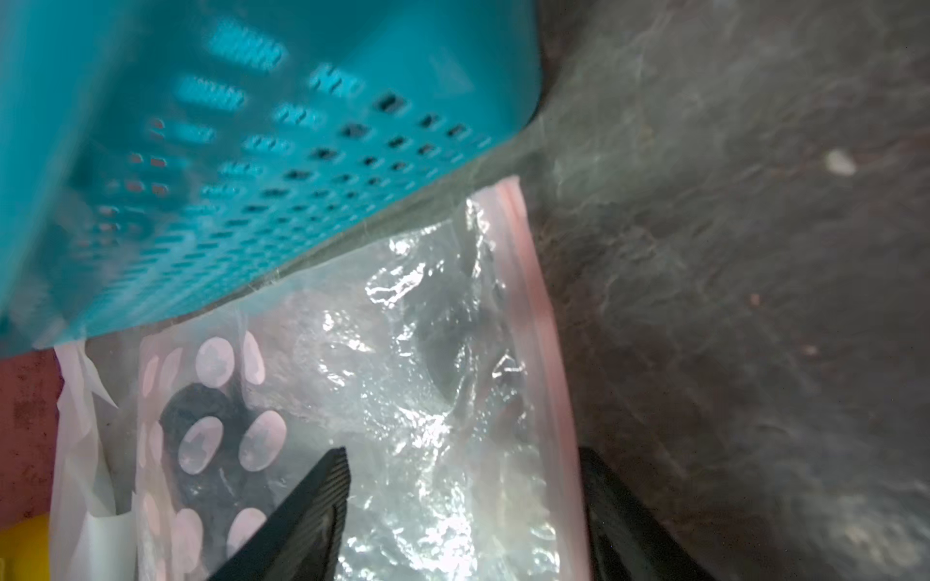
Distance from the jaw tips to the eggplant at (x=199, y=399) along the approach axis? In centimeters, please. Number only. -> 8.6
Could you tell me how far to the left or right the eggplant at (x=199, y=399) is from the fingers? In centimeters, please. Number only. Positive means right. -> -16.1
